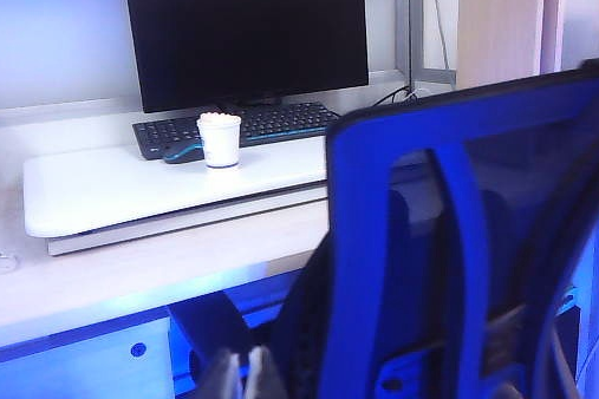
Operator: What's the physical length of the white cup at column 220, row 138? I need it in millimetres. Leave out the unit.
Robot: 100
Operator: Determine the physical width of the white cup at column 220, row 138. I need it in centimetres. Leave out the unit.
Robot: 6.7
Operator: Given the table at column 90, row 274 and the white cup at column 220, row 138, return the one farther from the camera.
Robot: white cup
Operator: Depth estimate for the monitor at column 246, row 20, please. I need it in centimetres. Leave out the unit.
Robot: 121.8
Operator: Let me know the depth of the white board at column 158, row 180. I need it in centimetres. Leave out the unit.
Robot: 92.9
